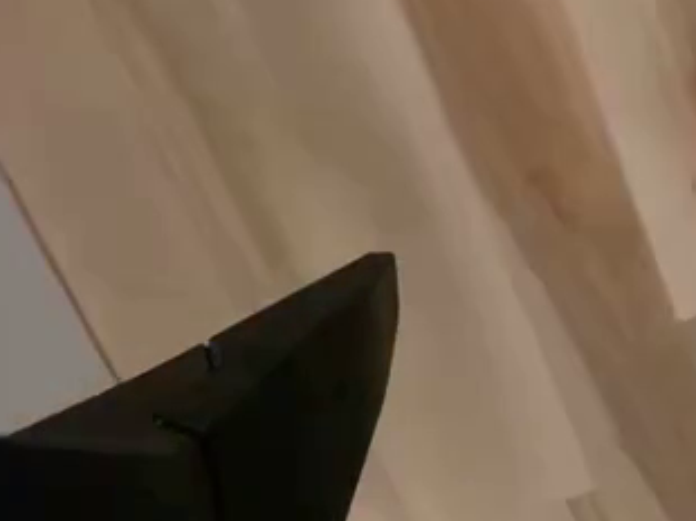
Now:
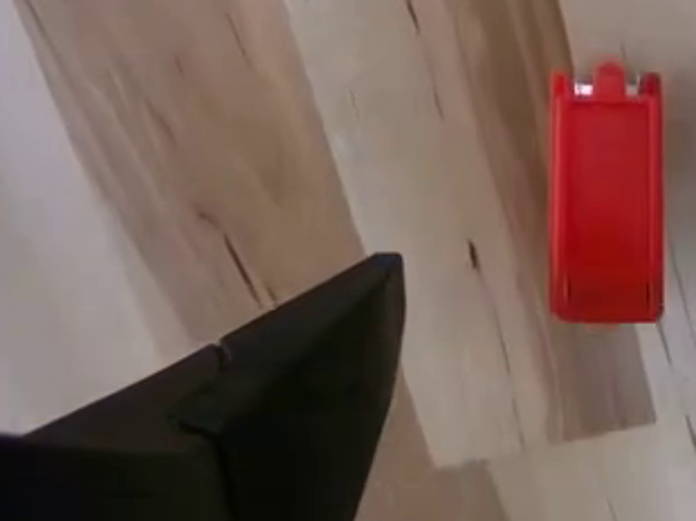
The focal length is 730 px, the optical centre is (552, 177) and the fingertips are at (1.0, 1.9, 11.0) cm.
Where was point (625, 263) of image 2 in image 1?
out of view
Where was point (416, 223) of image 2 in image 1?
[661, 169]
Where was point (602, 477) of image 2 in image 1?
out of view
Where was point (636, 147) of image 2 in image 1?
out of view
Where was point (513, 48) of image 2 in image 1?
out of view
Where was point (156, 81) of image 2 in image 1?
[506, 107]
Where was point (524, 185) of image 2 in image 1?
out of view
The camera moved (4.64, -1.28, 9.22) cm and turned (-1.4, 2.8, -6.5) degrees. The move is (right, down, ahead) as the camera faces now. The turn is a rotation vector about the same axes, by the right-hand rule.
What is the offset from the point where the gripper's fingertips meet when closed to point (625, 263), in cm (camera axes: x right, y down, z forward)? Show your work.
In image 1: out of view, so can't triangulate
Depth ≈ 10.7 cm
Right of the camera = (x - centre x) · depth / focal length = (625 - 552) · 10.7 / 730 = 1.1 cm
Down from the camera = (y - centre y) · depth / focal length = (263 - 177) · 10.7 / 730 = 1.3 cm
Offset = (right, down, depth) - fingertips = (1.1, 1.3, 10.7) - (1.0, 1.9, 11.0) = (0.1, -0.6, -0.3) cm
If I closed now, would that point be between the fingertips? yes
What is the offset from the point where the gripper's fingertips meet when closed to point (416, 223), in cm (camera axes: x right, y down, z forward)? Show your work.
In image 1: (661, 169)
Lens distortion: small
Without the rotation = (661, 169) rotated by (1.4, -2.8, 6.5) degrees = (626, 162)
Disparity in x = 626 - 416 = 210 px
Pixels from centre = 626 - 552 = 74 px
Depth = (focal length · move right - pixels from centre · move ahead) / disparity = (730 · 4.64 - 74 · 9.22) / 210 = (3387.2 - 682.28) / 210 = 2704.92 / 210 = 12.9 cm
Right of the camera = (x - centre x) · depth / focal length = (416 - 552) · 12.9 / 730 = -2.4 cm
Down from the camera = (y - centre y) · depth / focal length = (223 - 177) · 12.9 / 730 = 0.8 cm
Offset = (right, down, depth) - fingertips = (-2.4, 0.8, 12.9) - (1.0, 1.9, 11.0) = (-3.4, -1.1, 1.9) cm
If I closed now, would that point be between the fingertips? no
